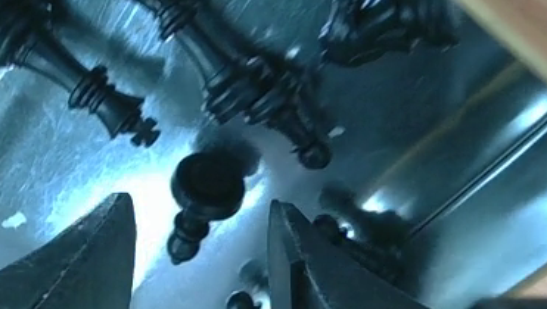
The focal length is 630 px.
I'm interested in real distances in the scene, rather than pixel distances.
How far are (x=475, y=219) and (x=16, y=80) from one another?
0.121m

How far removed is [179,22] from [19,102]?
5.3 cm

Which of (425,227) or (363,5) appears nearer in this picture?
(363,5)

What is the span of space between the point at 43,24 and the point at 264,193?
7.2cm

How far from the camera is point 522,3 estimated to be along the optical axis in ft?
0.467

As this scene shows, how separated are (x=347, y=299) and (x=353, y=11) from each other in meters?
0.074

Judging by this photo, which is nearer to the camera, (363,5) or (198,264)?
(363,5)

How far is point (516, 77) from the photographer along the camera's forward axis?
146mm

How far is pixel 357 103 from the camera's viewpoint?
0.156m

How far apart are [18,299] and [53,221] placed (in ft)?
0.358

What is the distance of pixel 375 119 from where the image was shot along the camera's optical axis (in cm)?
15.8

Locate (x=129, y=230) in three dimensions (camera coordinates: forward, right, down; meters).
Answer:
(0.141, -0.033, 0.017)

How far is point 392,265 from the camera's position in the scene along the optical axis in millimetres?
169

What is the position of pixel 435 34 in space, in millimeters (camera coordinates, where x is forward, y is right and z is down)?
(131, 33, -24)

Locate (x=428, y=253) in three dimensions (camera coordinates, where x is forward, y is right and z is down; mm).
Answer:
(166, 39, 25)

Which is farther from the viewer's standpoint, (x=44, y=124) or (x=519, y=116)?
(x=44, y=124)

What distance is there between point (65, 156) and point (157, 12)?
0.179ft

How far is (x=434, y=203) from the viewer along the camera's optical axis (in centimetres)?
16.5

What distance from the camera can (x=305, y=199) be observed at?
17.1cm

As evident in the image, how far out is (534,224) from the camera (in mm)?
145

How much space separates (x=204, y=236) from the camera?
0.579 ft
